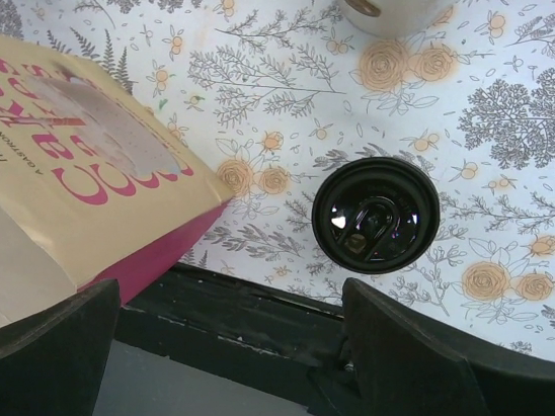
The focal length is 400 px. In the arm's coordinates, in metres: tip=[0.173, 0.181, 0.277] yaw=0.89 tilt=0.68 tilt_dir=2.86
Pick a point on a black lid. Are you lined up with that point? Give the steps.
Black lid: at (376, 215)
Spot straight below the gripper: (314, 191)
Gap right in the image ≈ 0.055 m
Gap up in the image ≈ 0.000 m
Image right, in the arm's axes = (cos(yaw), sin(yaw)) = (cos(0.89), sin(0.89)) = (0.629, 0.777)
Image up, in the arm's axes = (-sin(yaw), cos(yaw)) = (-0.777, 0.629)
Move = gap right × image right + gap up × image up = 0.055 × (0.629, 0.777) + 0.000 × (-0.777, 0.629) = (0.035, 0.043) m
Goal = tip + move = (0.173, 0.181) + (0.035, 0.043) = (0.208, 0.224) m
Length of the move = √(0.035² + 0.043²) = 0.055 m
Lined up (within 0.02 m)? 0.055 ≥ 0.02, so no
